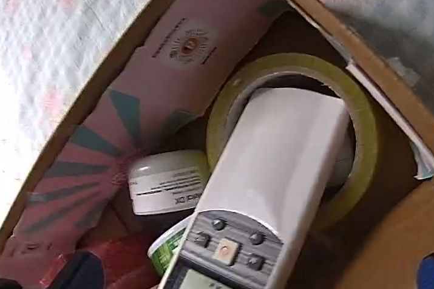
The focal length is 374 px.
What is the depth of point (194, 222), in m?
0.175
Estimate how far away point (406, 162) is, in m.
0.192
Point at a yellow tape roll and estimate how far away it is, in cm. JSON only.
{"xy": [354, 106], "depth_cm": 17.7}
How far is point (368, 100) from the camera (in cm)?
17.5
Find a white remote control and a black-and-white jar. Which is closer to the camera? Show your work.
White remote control: at (257, 221), depth ≈ 16.7 cm
Black-and-white jar: at (166, 185), depth ≈ 22.2 cm
Compare the depths: 16.7 < 22.2
Answer: white remote control
